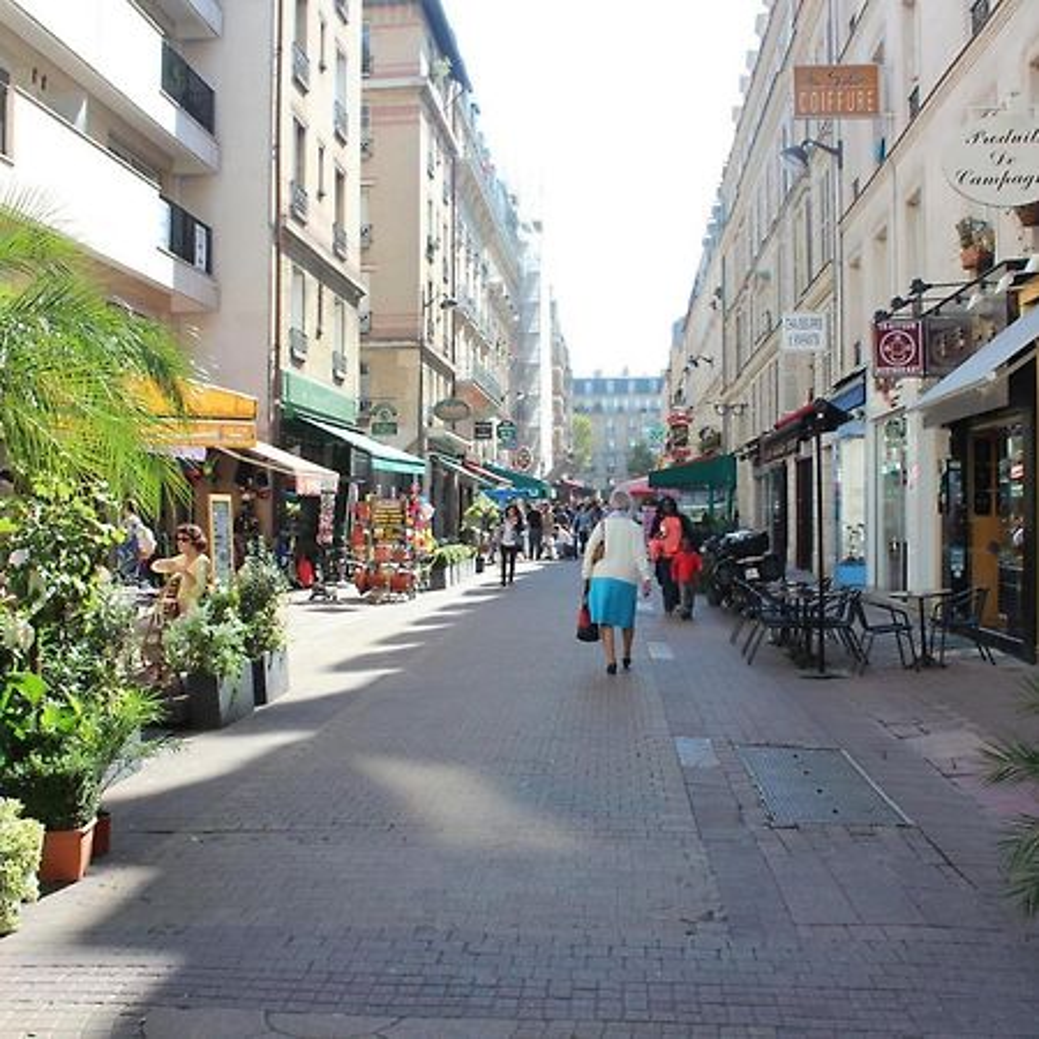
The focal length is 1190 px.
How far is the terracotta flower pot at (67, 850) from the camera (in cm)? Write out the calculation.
Edges: (95, 821), (42, 883)
Real size ≈ 34.8 cm
Apparent size = √((95 - 42)² + (883 - 821)²) = 82 px
Distance from the camera = focal length · real size / apparent size = 1190 · 34.8 / 82 = 505.0 cm
